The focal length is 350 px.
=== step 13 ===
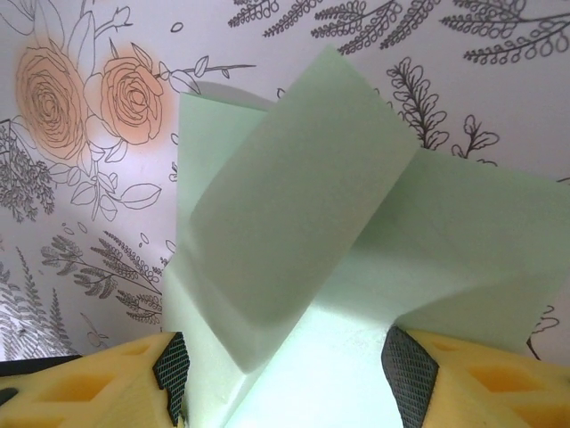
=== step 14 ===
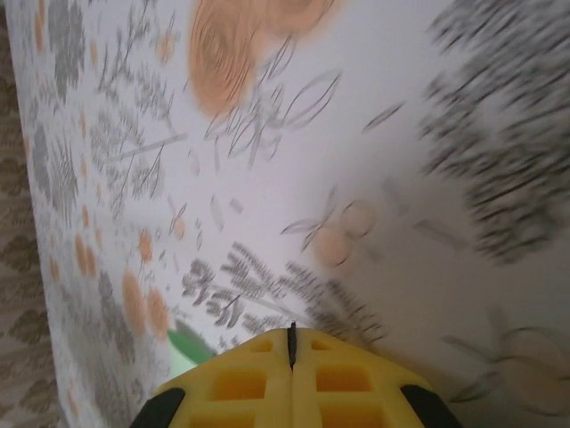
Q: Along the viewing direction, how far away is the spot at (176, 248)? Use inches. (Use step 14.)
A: 6.3
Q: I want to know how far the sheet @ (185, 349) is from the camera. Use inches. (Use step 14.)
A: 6.6
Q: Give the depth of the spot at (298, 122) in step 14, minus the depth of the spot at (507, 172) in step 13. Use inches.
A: 0.9
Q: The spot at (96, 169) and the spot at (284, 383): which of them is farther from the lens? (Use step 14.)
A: spot at (96, 169)
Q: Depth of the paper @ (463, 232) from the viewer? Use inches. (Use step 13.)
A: 3.0
